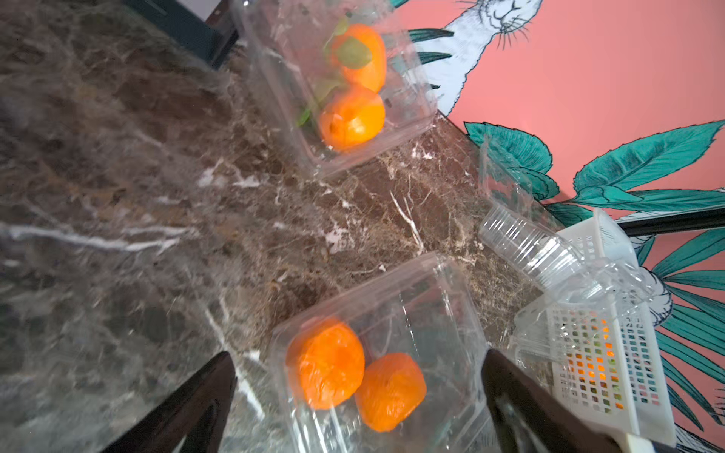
On the wrist cam picture, the orange @ (391, 392) is away from where the fingers aim, vertically, by 11.1 cm down.
The left-right offset of the container @ (409, 312) with respect to the end effector is 5.9 cm to the right.
The left/right displacement of the orange @ (391, 392) relative to the tool tip is 2.7 cm to the right.
